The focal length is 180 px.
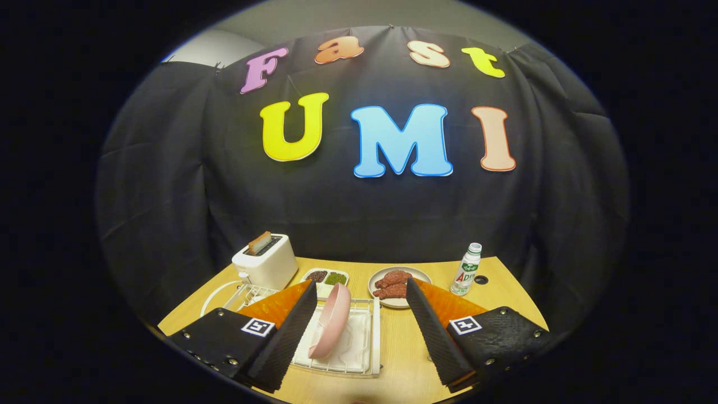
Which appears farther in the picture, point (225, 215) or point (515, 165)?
point (225, 215)

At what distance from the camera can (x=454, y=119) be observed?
21.16 inches

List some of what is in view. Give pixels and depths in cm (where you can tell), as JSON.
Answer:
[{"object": "wooden desk", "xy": [404, 365]}, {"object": "small bottle", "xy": [466, 270], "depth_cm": 41.5}, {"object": "small white divided tray", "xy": [327, 277], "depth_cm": 58.2}, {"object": "white toaster", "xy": [268, 263], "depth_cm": 47.1}, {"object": "white wire basket", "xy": [247, 294]}, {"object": "white dish rack", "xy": [374, 337]}]

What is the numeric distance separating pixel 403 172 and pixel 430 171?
9.8 centimetres

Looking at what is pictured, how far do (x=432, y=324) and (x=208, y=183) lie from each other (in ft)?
3.700

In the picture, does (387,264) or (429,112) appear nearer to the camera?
(429,112)

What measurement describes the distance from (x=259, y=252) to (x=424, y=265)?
1.934ft

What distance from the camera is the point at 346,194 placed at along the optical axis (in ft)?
2.223

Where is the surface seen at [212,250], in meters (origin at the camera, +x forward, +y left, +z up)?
(0.767, 0.880, -0.275)

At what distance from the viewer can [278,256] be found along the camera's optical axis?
20.80 inches

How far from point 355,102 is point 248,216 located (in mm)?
744

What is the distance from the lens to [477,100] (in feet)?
1.615

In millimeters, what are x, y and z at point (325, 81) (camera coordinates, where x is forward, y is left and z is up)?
(564, 161, 605)

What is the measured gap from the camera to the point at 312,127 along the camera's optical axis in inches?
24.61

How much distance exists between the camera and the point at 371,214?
0.683m

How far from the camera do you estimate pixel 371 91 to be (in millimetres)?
558

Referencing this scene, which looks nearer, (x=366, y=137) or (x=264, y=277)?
(x=264, y=277)

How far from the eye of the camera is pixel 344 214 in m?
0.699
